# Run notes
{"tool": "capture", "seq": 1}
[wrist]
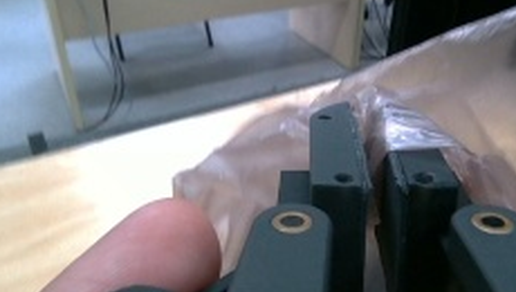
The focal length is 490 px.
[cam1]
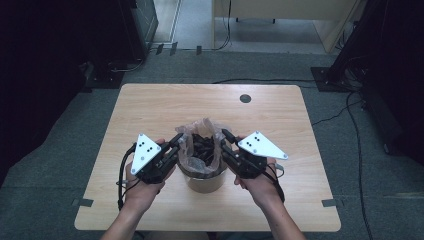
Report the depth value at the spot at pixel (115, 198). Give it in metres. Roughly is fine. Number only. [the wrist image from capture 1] 0.5
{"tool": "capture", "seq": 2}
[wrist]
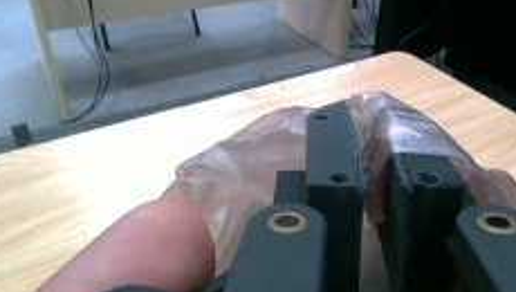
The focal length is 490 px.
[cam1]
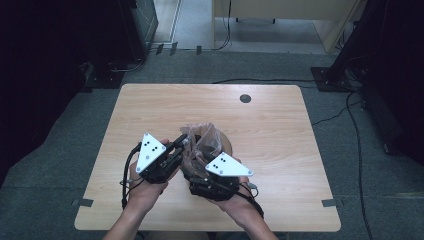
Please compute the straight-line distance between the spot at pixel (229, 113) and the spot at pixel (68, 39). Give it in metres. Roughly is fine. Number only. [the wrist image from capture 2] 2.0
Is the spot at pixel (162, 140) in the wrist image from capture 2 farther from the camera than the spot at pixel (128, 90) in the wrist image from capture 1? no
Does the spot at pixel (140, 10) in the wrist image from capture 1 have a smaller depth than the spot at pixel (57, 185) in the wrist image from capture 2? no
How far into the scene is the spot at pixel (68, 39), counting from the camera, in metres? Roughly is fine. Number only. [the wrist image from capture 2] 2.3
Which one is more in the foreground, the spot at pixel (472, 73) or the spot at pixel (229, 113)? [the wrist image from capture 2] spot at pixel (229, 113)
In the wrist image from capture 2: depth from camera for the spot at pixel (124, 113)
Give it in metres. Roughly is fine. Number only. 1.8
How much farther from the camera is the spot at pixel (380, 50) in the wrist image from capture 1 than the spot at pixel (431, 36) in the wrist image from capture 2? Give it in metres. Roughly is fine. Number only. 0.7
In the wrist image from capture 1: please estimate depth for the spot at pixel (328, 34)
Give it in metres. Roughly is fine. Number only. 2.3
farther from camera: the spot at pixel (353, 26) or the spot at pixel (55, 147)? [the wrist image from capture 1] spot at pixel (353, 26)
